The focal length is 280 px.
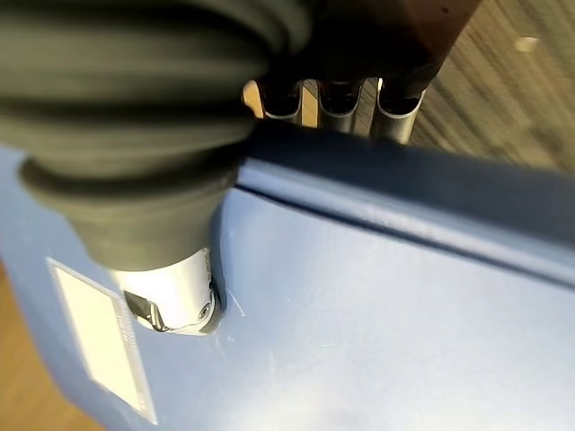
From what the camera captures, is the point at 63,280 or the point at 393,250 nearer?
the point at 393,250

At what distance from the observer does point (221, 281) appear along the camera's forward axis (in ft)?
0.31

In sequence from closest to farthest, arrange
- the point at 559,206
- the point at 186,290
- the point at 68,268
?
the point at 559,206 < the point at 186,290 < the point at 68,268

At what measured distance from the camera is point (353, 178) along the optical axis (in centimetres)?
6.7

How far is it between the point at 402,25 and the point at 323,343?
8.8cm

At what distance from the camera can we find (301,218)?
0.228 feet

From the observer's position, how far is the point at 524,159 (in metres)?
0.56

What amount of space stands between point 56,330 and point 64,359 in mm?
34

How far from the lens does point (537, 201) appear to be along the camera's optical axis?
62 millimetres

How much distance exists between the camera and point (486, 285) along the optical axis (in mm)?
61

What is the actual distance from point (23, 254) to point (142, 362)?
93 millimetres

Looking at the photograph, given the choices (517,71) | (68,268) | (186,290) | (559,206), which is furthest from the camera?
(517,71)

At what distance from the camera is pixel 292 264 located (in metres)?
0.08

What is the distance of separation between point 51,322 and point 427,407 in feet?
0.71

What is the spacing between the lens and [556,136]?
0.51 meters

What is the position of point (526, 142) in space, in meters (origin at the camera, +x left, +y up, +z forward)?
(-0.478, 0.163, 0.535)

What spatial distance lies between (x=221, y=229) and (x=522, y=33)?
60.9 cm

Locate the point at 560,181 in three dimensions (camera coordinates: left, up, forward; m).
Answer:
(-0.069, 0.011, 0.068)

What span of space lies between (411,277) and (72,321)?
19.1 cm

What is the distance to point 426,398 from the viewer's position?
0.274ft

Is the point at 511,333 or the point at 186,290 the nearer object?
the point at 511,333

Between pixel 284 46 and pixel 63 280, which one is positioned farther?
pixel 63 280

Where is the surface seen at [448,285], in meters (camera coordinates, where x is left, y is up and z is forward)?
(-0.040, -0.013, 0.065)
